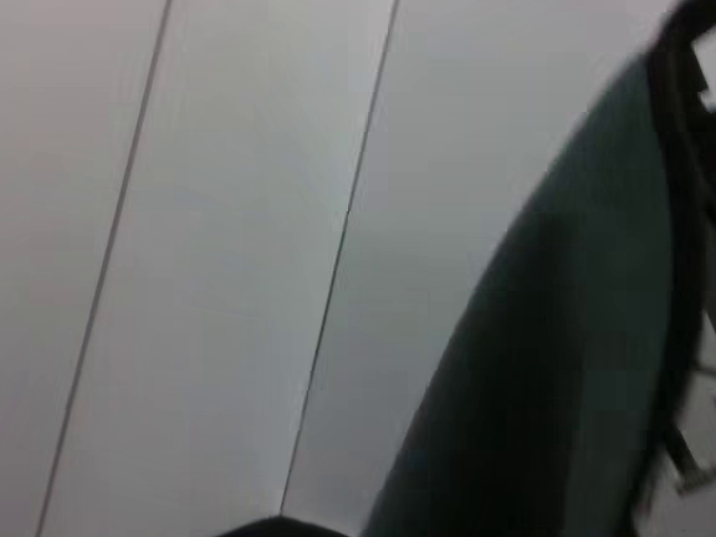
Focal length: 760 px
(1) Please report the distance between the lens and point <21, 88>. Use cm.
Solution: approx. 46.3 centimetres
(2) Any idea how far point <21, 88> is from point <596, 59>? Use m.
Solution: approx. 0.672 metres
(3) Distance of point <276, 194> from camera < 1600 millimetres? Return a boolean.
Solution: true
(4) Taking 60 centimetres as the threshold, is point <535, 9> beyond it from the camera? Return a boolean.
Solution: true
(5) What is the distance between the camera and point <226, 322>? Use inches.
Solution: approx. 28.7 inches
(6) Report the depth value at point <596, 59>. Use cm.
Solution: approx. 90.7 centimetres
